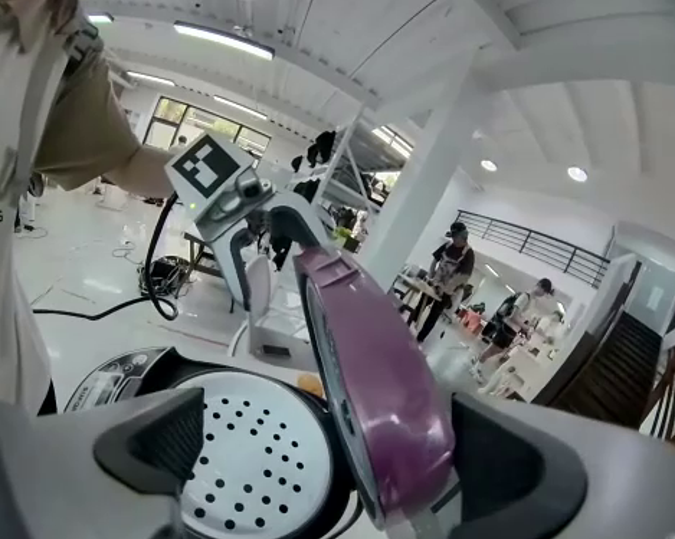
depth gap the point at (186, 283) vs the point at (325, 463): 5.7 ft
Distance (the point at (239, 213), the point at (275, 99)): 15.3 ft
depth to the point at (207, 288): 6.8 ft
